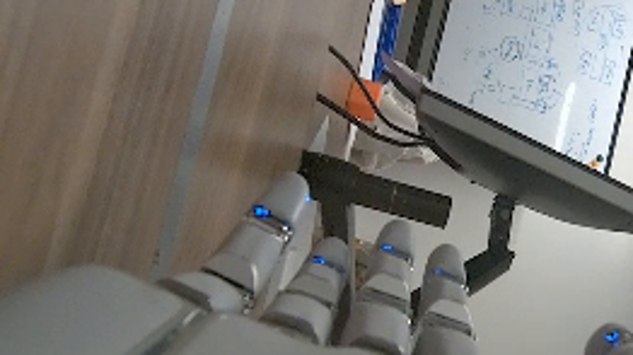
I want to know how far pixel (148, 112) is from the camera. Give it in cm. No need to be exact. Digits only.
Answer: 24
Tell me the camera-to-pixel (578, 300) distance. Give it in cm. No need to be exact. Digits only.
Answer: 208
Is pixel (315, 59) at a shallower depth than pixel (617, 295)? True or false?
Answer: true
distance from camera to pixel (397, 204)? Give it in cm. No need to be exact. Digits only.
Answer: 57
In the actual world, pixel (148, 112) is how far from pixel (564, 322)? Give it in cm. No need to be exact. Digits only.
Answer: 223
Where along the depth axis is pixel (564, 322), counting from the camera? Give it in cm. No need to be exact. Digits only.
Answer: 209
